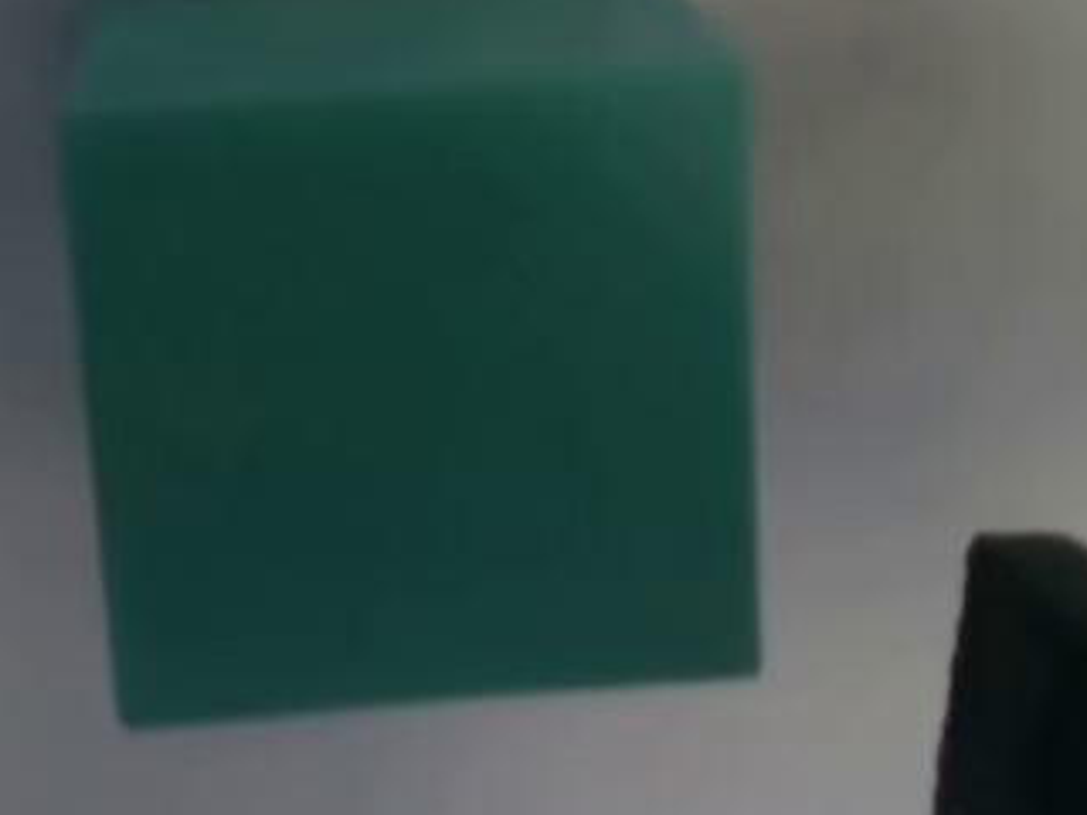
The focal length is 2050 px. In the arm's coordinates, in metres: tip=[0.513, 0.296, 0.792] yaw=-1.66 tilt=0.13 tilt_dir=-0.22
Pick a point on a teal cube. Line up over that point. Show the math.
Teal cube: pixel (412, 212)
Spot straight below the gripper: (340, 604)
Gap right in the picture ≈ 0.004 m
Gap up in the picture ≈ 0.024 m
Picture right, in the arm's axes = (cos(yaw), sin(yaw)) = (cos(-1.66), sin(-1.66)) = (-0.089, -0.996)
Picture up, in the arm's axes = (-sin(yaw), cos(yaw)) = (0.996, -0.089)
Move = gap right · picture right + gap up · picture up = 0.004 · (-0.089, -0.996) + 0.024 · (0.996, -0.089) = (0.024, -0.006) m
Target = tip + move = (0.513, 0.296) + (0.024, -0.006) = (0.537, 0.290) m
Length of the move = √(0.024² + (-0.006)²) = 0.025 m
Lined up before the move (within 0.02 m)? 0.025 ≥ 0.02, so no
